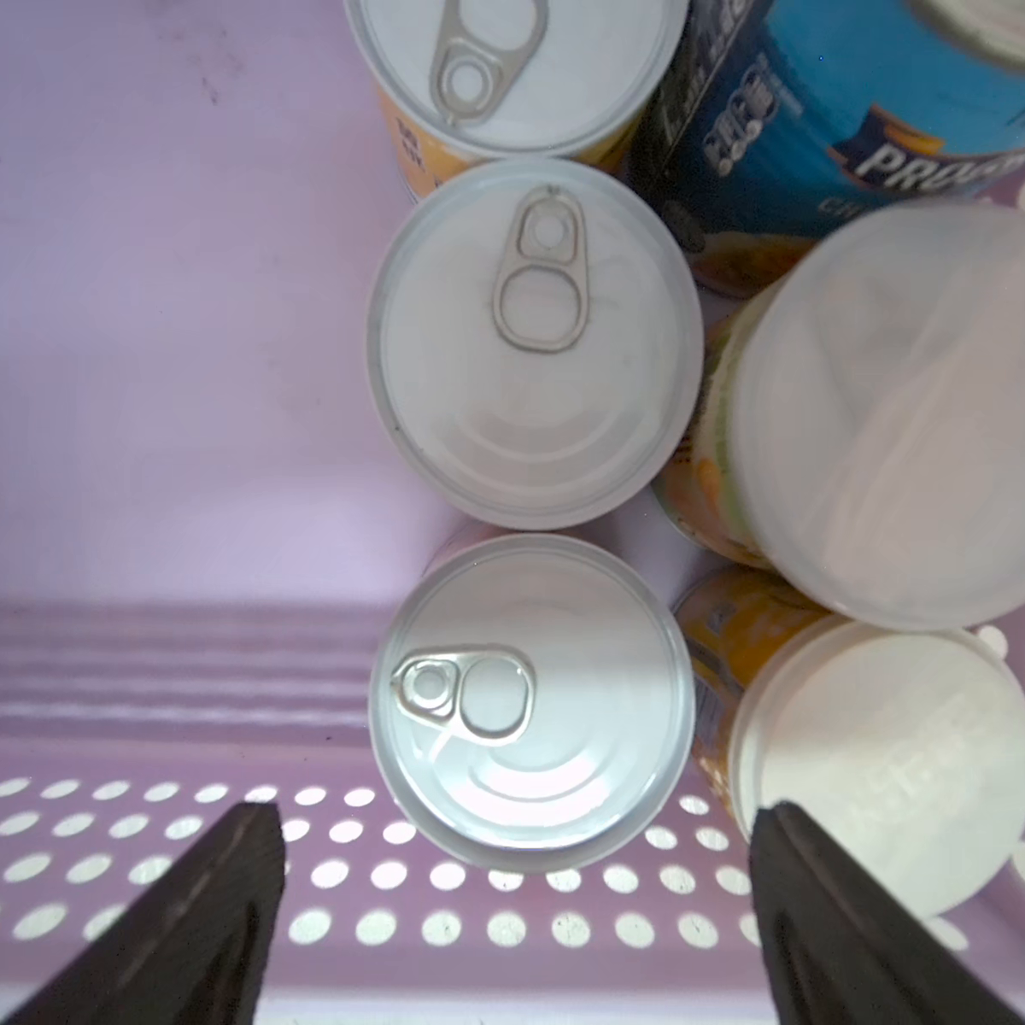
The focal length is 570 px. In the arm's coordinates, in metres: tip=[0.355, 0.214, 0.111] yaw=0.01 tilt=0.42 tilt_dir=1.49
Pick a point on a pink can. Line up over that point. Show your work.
Pink can: pixel (530, 701)
Going straight down, the gripper lands at: (523, 729)
Error right in the image ≈ 0.001 m
Error up in the image ≈ 0.007 m
Image right, in the arm's axes = (cos(yaw), sin(yaw)) = (cos(0.01), sin(0.01)) = (1.000, 0.010)
Image up, in the arm's axes = (-sin(yaw), cos(yaw)) = (-0.010, 1.000)
Move = error right × image right + error up × image up = 0.001 × (1.000, 0.010) + 0.007 × (-0.010, 1.000) = (0.001, 0.007) m
Goal = tip + move = (0.355, 0.214) + (0.001, 0.007) = (0.356, 0.221) m
Length of the move = √(0.001² + 0.007²) = 0.007 m
Lined up before the move (within 0.02 m)? 0.007 < 0.02, so yes
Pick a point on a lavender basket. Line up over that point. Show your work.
Lavender basket: pixel (1, 895)
Going straight down, the gripper lands at: (523, 729)
Error right in the image ≈ -0.120 m
Error up in the image ≈ -0.036 m
Image right, in the arm's axes = (cos(yaw), sin(yaw)) = (cos(0.01), sin(0.01)) = (1.000, 0.010)
Image up, in the arm's axes = (-sin(yaw), cos(yaw)) = (-0.010, 1.000)
Move = error right × image right + error up × image up = -0.120 × (1.000, 0.010) + (-0.036) × (-0.010, 1.000) = (-0.120, -0.037) m
Goal = tip + move = (0.355, 0.214) + (-0.120, -0.037) = (0.235, 0.177) m
Length of the move = √((-0.120)² + (-0.037)²) = 0.126 m
Lined up before the move (within 0.02 m)? 0.126 ≥ 0.02, so no
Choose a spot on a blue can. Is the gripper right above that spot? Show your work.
Blue can: pixel (889, 96)
Going straight down, the gripper lands at: (523, 729)
Error right in the image ≈ 0.057 m
Error up in the image ≈ 0.113 m
Image right, in the arm's axes = (cos(yaw), sin(yaw)) = (cos(0.01), sin(0.01)) = (1.000, 0.010)
Image up, in the arm's axes = (-sin(yaw), cos(yaw)) = (-0.010, 1.000)
Move = error right × image right + error up × image up = 0.057 × (1.000, 0.010) + 0.113 × (-0.010, 1.000) = (0.056, 0.114) m
Goal = tip + move = (0.355, 0.214) + (0.056, 0.114) = (0.411, 0.328) m
Length of the move = √(0.056² + 0.114²) = 0.127 m
Lined up (within 0.02 m)? 0.127 ≥ 0.02, so no
